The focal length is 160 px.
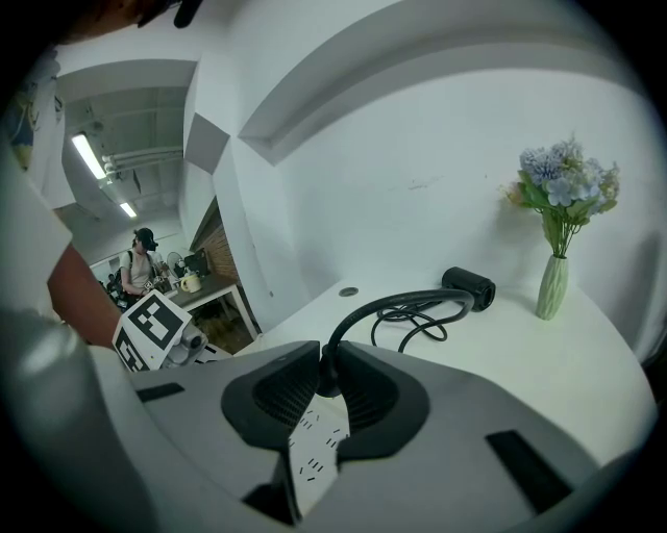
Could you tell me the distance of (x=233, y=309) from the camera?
229.3 cm

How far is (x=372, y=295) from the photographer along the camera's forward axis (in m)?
0.47

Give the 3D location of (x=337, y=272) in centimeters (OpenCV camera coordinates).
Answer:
(1.4, 3.6, 65.4)

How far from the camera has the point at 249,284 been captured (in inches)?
33.41

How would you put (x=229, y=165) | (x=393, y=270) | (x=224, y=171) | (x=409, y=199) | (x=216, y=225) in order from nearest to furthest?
(x=409, y=199), (x=393, y=270), (x=229, y=165), (x=224, y=171), (x=216, y=225)

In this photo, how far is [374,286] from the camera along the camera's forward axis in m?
0.52

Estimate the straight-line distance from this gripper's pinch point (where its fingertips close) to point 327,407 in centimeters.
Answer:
16.6

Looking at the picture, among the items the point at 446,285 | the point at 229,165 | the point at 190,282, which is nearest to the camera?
the point at 446,285

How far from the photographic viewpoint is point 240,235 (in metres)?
0.71

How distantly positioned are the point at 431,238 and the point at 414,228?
58 mm

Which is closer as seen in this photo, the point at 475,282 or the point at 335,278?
the point at 475,282

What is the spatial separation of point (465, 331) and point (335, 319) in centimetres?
29.9

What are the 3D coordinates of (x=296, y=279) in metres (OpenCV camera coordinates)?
(-0.190, 0.081, 0.788)

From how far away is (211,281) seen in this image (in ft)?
4.55

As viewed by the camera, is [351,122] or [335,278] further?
[335,278]

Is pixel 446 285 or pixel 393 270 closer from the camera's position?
pixel 446 285

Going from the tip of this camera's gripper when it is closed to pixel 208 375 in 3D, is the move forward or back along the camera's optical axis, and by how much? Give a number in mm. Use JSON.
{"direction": "back", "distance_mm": 61}

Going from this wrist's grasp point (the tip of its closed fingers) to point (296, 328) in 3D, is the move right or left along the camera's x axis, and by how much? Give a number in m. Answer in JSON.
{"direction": "left", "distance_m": 0.091}

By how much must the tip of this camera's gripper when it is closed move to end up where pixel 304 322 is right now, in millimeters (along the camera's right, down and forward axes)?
(-73, 108, 308)

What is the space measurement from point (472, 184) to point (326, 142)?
48.4cm

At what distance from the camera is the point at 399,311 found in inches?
12.80

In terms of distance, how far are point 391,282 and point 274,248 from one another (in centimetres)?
52.4

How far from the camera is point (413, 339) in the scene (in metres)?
0.27

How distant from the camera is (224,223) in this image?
2.757 feet

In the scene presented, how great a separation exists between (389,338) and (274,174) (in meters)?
0.81

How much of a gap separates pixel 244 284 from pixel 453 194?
3.656 ft

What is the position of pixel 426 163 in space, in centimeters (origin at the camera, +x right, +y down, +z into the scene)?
(24.6, -26.4, 34.0)
